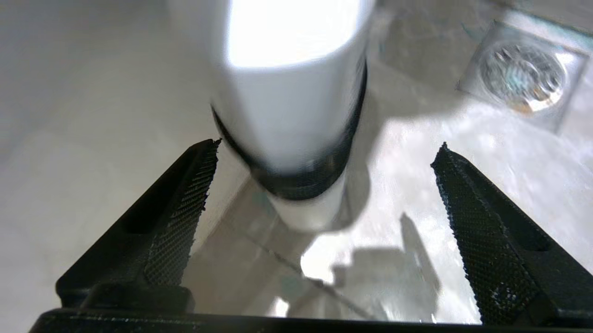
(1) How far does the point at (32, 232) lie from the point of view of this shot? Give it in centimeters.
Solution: That's 26.8cm.
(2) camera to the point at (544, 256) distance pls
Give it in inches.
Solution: 2.8in from the camera.
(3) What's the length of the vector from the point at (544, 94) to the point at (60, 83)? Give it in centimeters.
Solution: Somewhere around 49.7cm.
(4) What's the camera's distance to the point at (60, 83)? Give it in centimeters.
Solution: About 32.3cm.
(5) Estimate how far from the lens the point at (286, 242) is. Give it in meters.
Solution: Its depth is about 0.257m.
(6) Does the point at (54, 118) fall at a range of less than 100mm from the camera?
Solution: no
